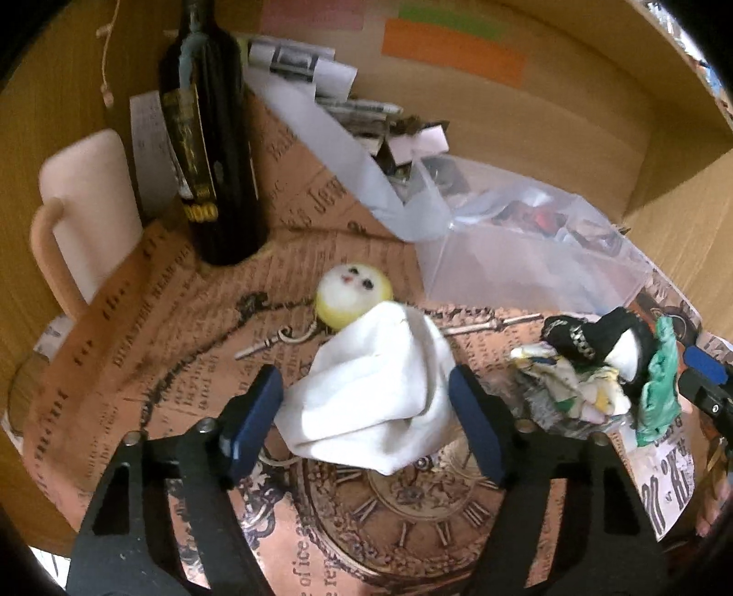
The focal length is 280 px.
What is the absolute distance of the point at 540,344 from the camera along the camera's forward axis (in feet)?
0.522

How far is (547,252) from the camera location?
6.63 inches

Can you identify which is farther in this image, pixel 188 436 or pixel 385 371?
pixel 385 371

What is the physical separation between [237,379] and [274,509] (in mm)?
74

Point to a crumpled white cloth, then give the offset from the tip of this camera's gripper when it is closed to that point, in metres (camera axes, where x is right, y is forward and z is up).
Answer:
(374, 390), offset (0.003, -0.031, 0.001)

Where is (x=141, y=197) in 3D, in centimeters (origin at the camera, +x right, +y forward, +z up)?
(-24.2, 21.8, 10.7)

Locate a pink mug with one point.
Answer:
(87,210)

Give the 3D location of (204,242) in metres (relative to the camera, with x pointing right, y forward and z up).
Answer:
(-0.144, 0.219, 0.048)

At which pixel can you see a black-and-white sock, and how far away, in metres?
(605, 339), 0.114 metres

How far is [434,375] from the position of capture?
0.121 metres

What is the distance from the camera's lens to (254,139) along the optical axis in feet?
0.678

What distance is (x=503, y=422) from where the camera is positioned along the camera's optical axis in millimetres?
72

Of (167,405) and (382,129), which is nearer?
(167,405)

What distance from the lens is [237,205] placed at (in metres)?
0.211

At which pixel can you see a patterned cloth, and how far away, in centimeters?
(568, 390), 11.7 centimeters

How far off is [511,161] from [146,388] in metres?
0.507

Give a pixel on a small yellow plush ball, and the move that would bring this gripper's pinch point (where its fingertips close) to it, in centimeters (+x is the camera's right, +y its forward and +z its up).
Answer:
(355, 293), offset (-0.6, 3.0, 3.7)

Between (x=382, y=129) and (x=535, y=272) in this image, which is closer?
(x=535, y=272)

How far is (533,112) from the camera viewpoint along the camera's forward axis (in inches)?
11.80

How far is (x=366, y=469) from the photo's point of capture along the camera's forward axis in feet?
0.374

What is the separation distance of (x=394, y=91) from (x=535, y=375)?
373 mm

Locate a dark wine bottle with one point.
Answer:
(211,137)

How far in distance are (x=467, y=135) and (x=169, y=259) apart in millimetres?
408
